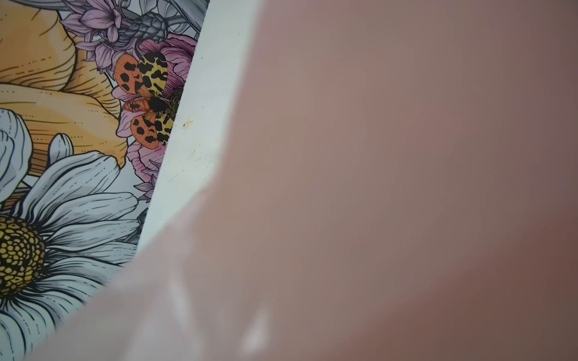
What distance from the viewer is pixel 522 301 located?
0.282 ft

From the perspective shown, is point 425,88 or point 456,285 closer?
point 456,285

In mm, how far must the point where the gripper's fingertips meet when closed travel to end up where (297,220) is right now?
69

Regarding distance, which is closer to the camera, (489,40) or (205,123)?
(489,40)

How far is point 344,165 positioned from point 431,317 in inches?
3.60

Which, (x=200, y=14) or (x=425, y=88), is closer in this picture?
(x=425, y=88)

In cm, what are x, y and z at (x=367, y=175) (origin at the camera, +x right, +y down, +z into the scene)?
(5.5, -1.0, 13.2)

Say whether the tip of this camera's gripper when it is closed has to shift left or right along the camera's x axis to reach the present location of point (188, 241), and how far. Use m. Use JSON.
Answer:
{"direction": "left", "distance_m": 0.109}

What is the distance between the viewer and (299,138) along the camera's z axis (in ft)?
0.559

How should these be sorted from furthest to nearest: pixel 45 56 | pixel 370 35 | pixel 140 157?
pixel 140 157 → pixel 45 56 → pixel 370 35

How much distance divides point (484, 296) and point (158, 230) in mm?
328

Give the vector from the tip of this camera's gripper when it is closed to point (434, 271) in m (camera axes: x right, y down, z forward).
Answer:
(0.078, -0.012, 0.009)

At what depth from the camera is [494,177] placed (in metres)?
0.098

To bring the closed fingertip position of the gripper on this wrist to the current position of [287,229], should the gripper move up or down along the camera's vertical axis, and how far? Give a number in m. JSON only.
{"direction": "up", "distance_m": 0.022}

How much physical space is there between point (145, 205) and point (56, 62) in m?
0.217

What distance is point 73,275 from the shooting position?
0.313 meters

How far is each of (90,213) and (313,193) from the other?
1.197 feet

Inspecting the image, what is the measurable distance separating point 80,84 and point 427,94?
1.366ft

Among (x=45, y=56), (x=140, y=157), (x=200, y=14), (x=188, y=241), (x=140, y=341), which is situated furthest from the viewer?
(x=200, y=14)

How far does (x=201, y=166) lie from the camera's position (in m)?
0.252

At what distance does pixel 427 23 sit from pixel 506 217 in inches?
4.63

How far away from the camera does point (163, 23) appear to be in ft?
1.150

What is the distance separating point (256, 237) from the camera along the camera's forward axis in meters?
0.178

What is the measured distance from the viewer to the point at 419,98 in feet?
0.404

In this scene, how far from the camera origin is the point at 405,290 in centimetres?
10.9

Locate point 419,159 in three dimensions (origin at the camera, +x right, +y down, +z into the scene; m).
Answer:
(0.078, -0.017, 0.116)

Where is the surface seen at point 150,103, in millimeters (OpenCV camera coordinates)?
(-232, -144, 355)
